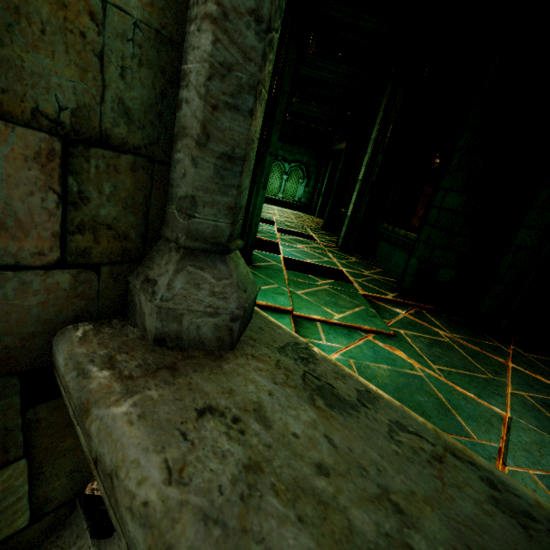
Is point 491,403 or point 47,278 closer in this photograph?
point 47,278

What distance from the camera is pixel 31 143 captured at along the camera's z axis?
24.5 inches

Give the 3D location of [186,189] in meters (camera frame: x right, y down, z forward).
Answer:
(-0.26, -0.25, 0.81)

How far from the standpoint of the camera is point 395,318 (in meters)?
3.31

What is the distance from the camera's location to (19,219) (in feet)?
2.15

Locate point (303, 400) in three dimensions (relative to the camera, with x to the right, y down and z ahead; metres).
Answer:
(0.08, 0.35, 0.76)

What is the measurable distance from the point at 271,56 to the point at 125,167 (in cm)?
53

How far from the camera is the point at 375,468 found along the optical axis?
61cm

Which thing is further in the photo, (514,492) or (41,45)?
(514,492)

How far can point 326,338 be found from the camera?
2.45 meters

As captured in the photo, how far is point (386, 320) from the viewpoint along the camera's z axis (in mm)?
3197

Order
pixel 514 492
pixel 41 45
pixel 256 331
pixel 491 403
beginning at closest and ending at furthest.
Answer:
1. pixel 41 45
2. pixel 514 492
3. pixel 256 331
4. pixel 491 403

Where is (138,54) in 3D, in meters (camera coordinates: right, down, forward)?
(-0.35, -0.56, 0.70)

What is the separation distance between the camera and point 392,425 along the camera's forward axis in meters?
0.75

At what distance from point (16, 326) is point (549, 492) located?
243 centimetres

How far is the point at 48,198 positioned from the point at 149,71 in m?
0.42

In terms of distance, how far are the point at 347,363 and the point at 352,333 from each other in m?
0.57

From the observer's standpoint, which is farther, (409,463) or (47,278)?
(47,278)

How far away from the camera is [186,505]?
1.52 feet

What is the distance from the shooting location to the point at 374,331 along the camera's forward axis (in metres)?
2.77

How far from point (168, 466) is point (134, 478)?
58mm

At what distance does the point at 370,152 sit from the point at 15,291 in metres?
6.58

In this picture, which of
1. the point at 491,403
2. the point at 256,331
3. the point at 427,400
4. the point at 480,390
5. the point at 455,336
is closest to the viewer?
the point at 256,331
